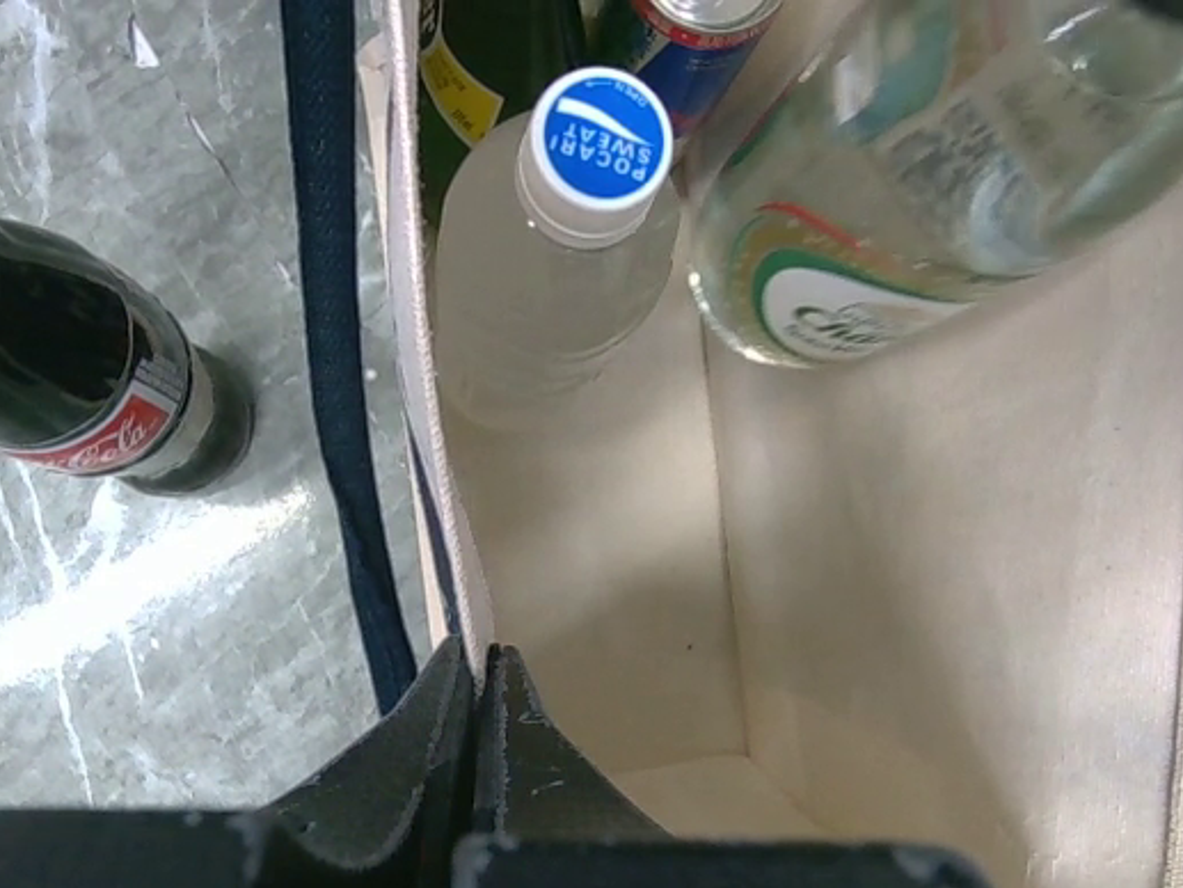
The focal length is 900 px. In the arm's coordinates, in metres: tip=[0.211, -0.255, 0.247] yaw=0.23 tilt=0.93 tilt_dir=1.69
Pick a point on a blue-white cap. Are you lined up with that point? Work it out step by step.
Blue-white cap: at (596, 159)
Where the gripper would land if it went straight down: (434, 619)
Error right in the image ≈ 0.022 m
Error up in the image ≈ 0.098 m
Image right, in the arm's axes = (cos(yaw), sin(yaw)) = (cos(0.23), sin(0.23)) = (0.974, 0.228)
Image up, in the arm's axes = (-sin(yaw), cos(yaw)) = (-0.228, 0.974)
Move = error right · image right + error up · image up = 0.022 · (0.974, 0.228) + 0.098 · (-0.228, 0.974) = (-0.001, 0.100) m
Target = tip + move = (0.211, -0.255) + (-0.001, 0.100) = (0.210, -0.155) m
Length of the move = √((-0.001)² + 0.100²) = 0.100 m
Lined up (within 0.02 m)? 0.100 ≥ 0.02, so no
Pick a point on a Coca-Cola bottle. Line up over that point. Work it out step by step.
Coca-Cola bottle: at (14, 333)
Where the gripper would land if it went straight down: (434, 619)
Error right in the image ≈ -0.096 m
Error up in the image ≈ 0.066 m
Image right, in the arm's axes = (cos(yaw), sin(yaw)) = (cos(0.23), sin(0.23)) = (0.974, 0.228)
Image up, in the arm's axes = (-sin(yaw), cos(yaw)) = (-0.228, 0.974)
Move = error right · image right + error up · image up = -0.096 · (0.974, 0.228) + 0.066 · (-0.228, 0.974) = (-0.109, 0.042) m
Target = tip + move = (0.211, -0.255) + (-0.109, 0.042) = (0.102, -0.213) m
Length of the move = √((-0.109)² + 0.042²) = 0.117 m
Already lined up (within 0.02 m)? 0.117 ≥ 0.02, so no
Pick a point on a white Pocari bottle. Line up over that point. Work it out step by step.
White Pocari bottle: at (559, 227)
Where the gripper would land if it went straight down: (434, 619)
Error right in the image ≈ 0.016 m
Error up in the image ≈ 0.088 m
Image right, in the arm's axes = (cos(yaw), sin(yaw)) = (cos(0.23), sin(0.23)) = (0.974, 0.228)
Image up, in the arm's axes = (-sin(yaw), cos(yaw)) = (-0.228, 0.974)
Move = error right · image right + error up · image up = 0.016 · (0.974, 0.228) + 0.088 · (-0.228, 0.974) = (-0.004, 0.089) m
Target = tip + move = (0.211, -0.255) + (-0.004, 0.089) = (0.207, -0.166) m
Length of the move = √((-0.004)² + 0.089²) = 0.089 m
Already lined up (within 0.02 m)? 0.089 ≥ 0.02, so no
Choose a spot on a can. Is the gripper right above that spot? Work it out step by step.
Can: at (687, 46)
Where the gripper would land if it went straight down: (434, 619)
Error right in the image ≈ 0.068 m
Error up in the image ≈ 0.175 m
Image right, in the arm's axes = (cos(yaw), sin(yaw)) = (cos(0.23), sin(0.23)) = (0.974, 0.228)
Image up, in the arm's axes = (-sin(yaw), cos(yaw)) = (-0.228, 0.974)
Move = error right · image right + error up · image up = 0.068 · (0.974, 0.228) + 0.175 · (-0.228, 0.974) = (0.026, 0.186) m
Target = tip + move = (0.211, -0.255) + (0.026, 0.186) = (0.237, -0.069) m
Length of the move = √(0.026² + 0.186²) = 0.188 m
Lined up (within 0.02 m)? 0.188 ≥ 0.02, so no
